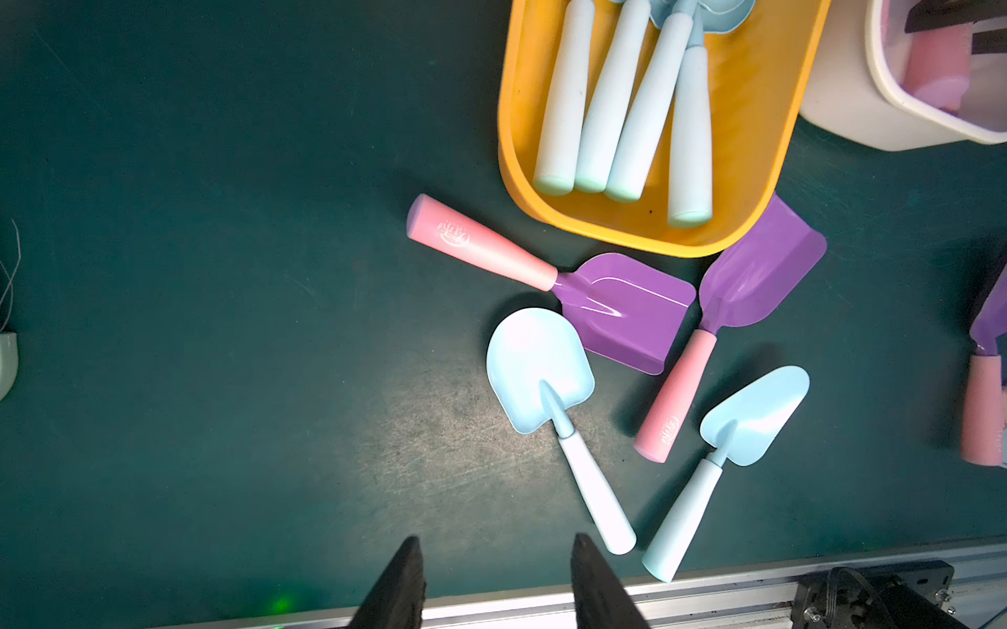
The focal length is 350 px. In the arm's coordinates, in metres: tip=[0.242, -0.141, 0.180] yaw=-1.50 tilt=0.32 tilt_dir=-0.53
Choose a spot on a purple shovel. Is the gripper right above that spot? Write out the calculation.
Purple shovel: at (757, 271)
Where the gripper would land: (456, 353)
Error right in the image ~ 0.239 m
Error up in the image ~ 0.054 m
Image right, in the arm's axes = (cos(yaw), sin(yaw)) = (cos(-1.50), sin(-1.50)) = (0.071, -0.997)
Image up, in the arm's axes = (-sin(yaw), cos(yaw)) = (0.997, 0.071)
Move = error right * image right + error up * image up = 0.239 * (0.071, -0.997) + 0.054 * (0.997, 0.071) = (0.071, -0.234) m
New position = tip + move = (0.242, -0.141) + (0.071, -0.234) = (0.313, -0.375) m
Distance to move = sqrt(0.071**2 + (-0.234)**2) = 0.245 m
Lined up (within 0.02 m)? 0.245 >= 0.02, so no
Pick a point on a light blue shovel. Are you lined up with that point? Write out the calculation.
Light blue shovel: at (536, 361)
Where the gripper would land: (456, 353)
Error right in the image ~ 0.059 m
Error up in the image ~ -0.005 m
Image right, in the arm's axes = (cos(yaw), sin(yaw)) = (cos(-1.50), sin(-1.50)) = (0.071, -0.997)
Image up, in the arm's axes = (-sin(yaw), cos(yaw)) = (0.997, 0.071)
Move = error right * image right + error up * image up = 0.059 * (0.071, -0.997) + (-0.005) * (0.997, 0.071) = (-0.001, -0.059) m
New position = tip + move = (0.242, -0.141) + (-0.001, -0.059) = (0.241, -0.200) m
Distance to move = sqrt((-0.001)**2 + (-0.059)**2) = 0.059 m
Lined up (within 0.02 m)? 0.059 >= 0.02, so no
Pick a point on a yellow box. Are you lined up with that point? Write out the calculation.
Yellow box: at (760, 57)
Where the gripper would land: (456, 353)
Error right in the image ~ 0.187 m
Error up in the image ~ 0.176 m
Image right, in the arm's axes = (cos(yaw), sin(yaw)) = (cos(-1.50), sin(-1.50)) = (0.071, -0.997)
Image up, in the arm's axes = (-sin(yaw), cos(yaw)) = (0.997, 0.071)
Move = error right * image right + error up * image up = 0.187 * (0.071, -0.997) + 0.176 * (0.997, 0.071) = (0.189, -0.174) m
New position = tip + move = (0.242, -0.141) + (0.189, -0.174) = (0.431, -0.315) m
Distance to move = sqrt(0.189**2 + (-0.174)**2) = 0.257 m
Lined up (within 0.02 m)? 0.257 >= 0.02, so no
